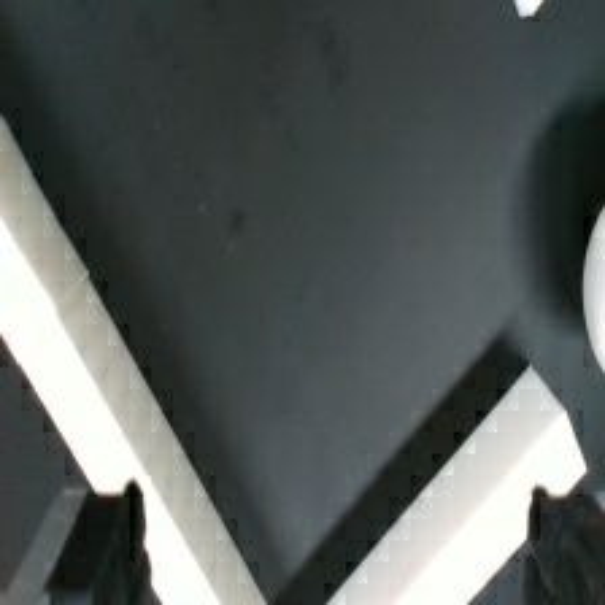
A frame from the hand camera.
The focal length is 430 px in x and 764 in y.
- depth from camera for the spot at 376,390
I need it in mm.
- Roughly 212 mm.
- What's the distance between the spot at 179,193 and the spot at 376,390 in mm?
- I'd say 108 mm.
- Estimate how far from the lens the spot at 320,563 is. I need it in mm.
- Estimated at 227 mm.
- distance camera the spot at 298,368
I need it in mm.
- 208 mm.
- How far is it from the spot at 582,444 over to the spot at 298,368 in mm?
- My estimate is 149 mm.
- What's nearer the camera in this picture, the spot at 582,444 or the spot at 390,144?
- The spot at 390,144, by the look of it.
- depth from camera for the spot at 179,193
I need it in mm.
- That's 193 mm.
